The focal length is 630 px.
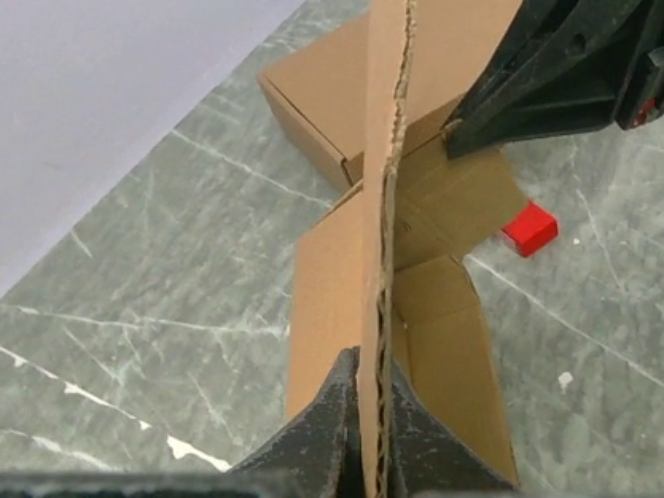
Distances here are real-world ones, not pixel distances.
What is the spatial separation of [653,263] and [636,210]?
0.148 feet

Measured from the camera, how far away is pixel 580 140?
436 mm

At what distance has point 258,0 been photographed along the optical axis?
0.766 m

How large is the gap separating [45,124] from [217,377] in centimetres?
33.3

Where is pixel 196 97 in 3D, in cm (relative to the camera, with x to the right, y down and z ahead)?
(-14.8, -16.5, 71.0)

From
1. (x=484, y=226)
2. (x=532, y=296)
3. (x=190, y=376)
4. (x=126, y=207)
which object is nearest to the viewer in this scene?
(x=484, y=226)

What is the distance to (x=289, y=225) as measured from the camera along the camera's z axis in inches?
19.33

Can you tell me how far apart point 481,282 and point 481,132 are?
119 mm

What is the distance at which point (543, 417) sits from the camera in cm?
30.2

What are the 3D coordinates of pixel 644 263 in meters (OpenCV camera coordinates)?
(0.178, 0.008, 0.344)

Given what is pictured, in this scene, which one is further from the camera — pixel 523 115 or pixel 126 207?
pixel 126 207

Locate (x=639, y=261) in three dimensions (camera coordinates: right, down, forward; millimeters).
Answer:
(177, 7, 346)

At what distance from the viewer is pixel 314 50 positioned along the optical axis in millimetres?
541

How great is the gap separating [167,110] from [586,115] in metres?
0.503

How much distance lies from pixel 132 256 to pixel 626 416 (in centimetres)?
40.7

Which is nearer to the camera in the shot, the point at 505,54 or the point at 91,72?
the point at 505,54

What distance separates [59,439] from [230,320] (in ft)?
0.448

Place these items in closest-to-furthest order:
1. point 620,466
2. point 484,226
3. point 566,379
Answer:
point 620,466, point 566,379, point 484,226

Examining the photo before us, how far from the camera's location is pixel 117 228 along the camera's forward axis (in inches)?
22.85

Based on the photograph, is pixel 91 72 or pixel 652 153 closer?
pixel 652 153

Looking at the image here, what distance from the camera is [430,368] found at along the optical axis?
0.322m

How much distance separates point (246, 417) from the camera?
0.374 meters

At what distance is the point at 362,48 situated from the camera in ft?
1.685
